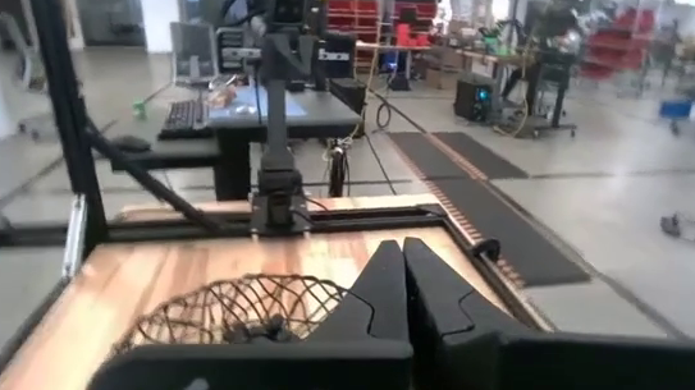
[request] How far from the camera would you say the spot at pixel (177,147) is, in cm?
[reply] 127 centimetres.
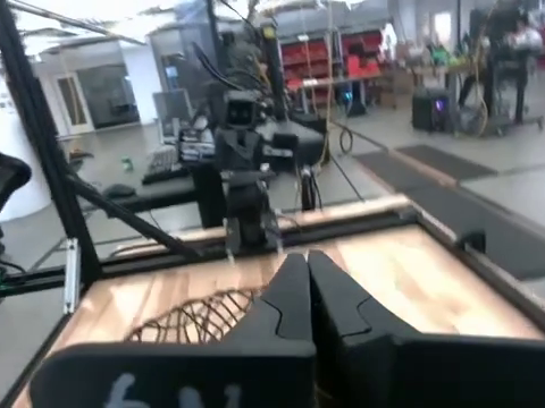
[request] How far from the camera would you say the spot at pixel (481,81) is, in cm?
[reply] 464 centimetres.
